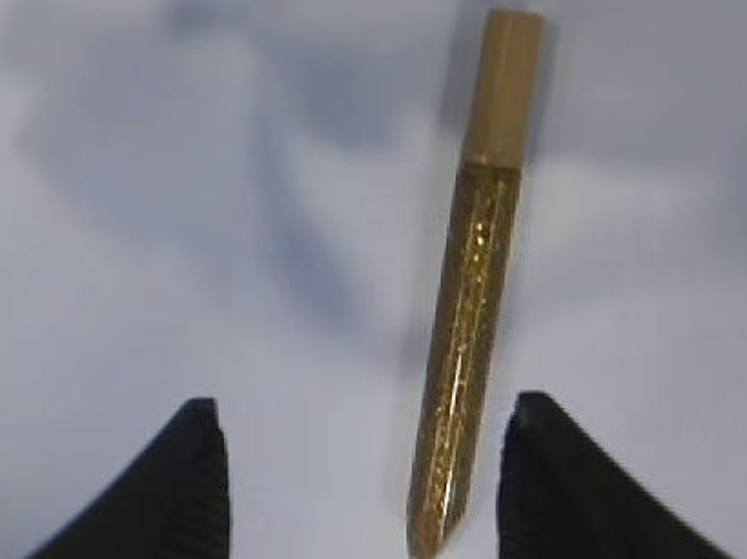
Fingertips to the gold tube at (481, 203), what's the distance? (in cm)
8.3
